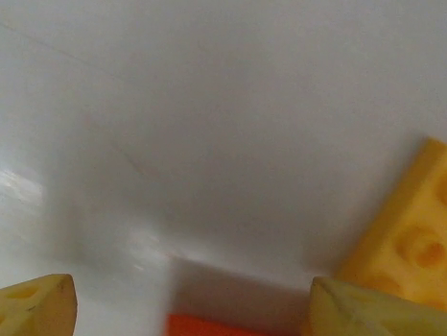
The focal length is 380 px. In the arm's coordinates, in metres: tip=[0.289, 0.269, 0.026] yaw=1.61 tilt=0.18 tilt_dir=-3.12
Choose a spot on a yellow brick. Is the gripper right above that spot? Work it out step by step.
Yellow brick: pixel (435, 235)
Where the gripper would land: (193, 272)
Gap right in the image ≈ 0.057 m
Gap up in the image ≈ 0.017 m
Image right, in the arm's axes = (cos(yaw), sin(yaw)) = (cos(1.61), sin(1.61)) = (-0.039, 0.999)
Image up, in the arm's axes = (-sin(yaw), cos(yaw)) = (-0.999, -0.039)
Move = gap right × image right + gap up × image up = 0.057 × (-0.039, 0.999) + 0.017 × (-0.999, -0.039) = (-0.019, 0.056) m
New position = tip + move = (0.289, 0.269) + (-0.019, 0.056) = (0.270, 0.325) m
Length of the move = √((-0.019)² + 0.056²) = 0.059 m
Lined up (within 0.02 m)? 0.059 ≥ 0.02, so no
